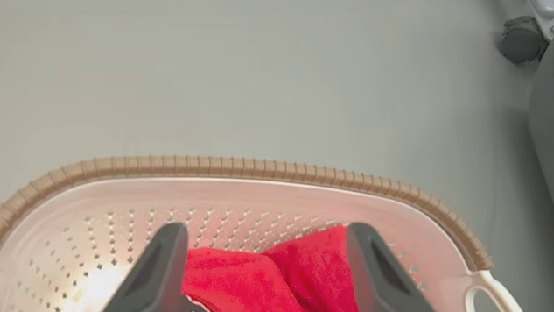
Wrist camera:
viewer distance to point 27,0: 0.441 m
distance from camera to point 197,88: 0.453 m
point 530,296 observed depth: 0.452 m
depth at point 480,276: 0.256 m
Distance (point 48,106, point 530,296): 0.532 m
